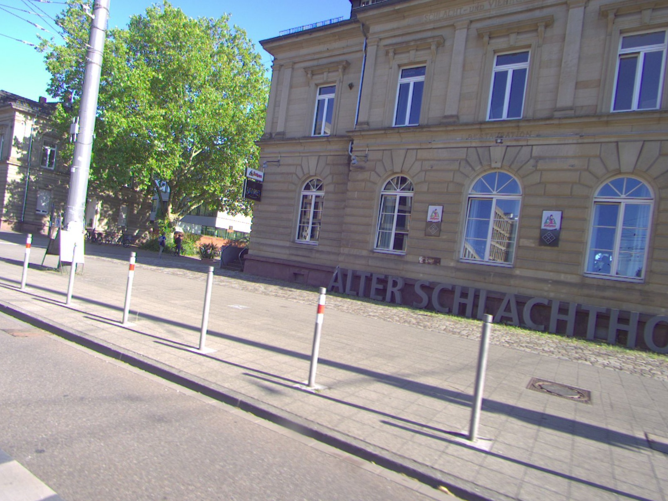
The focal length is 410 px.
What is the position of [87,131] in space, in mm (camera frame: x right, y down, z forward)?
(-6996, -3256, 11679)

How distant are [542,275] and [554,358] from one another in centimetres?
457

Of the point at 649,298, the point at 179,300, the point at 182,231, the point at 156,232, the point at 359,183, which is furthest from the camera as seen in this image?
the point at 182,231

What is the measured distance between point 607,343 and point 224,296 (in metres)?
10.1

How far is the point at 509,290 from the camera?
40.7 feet

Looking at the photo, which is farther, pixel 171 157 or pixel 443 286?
pixel 171 157

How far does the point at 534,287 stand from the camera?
474 inches

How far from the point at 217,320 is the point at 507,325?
27.9ft

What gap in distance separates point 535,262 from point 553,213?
1435 millimetres

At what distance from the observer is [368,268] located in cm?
1495

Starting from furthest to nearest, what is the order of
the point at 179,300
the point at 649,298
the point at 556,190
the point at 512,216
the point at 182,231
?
the point at 182,231 → the point at 512,216 → the point at 556,190 → the point at 649,298 → the point at 179,300

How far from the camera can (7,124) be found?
34432 mm

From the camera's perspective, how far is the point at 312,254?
16952mm

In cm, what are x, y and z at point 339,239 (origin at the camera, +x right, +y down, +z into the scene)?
(20, -42, 1628)

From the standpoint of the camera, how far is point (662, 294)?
10504 mm

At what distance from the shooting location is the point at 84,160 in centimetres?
1168

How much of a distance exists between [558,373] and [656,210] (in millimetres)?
6767

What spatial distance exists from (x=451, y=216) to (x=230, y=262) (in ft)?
37.1

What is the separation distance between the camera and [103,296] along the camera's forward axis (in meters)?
8.78

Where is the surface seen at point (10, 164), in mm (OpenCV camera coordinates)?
(-26197, -6718, 33136)

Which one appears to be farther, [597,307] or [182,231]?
[182,231]

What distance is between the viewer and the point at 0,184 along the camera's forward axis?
111ft
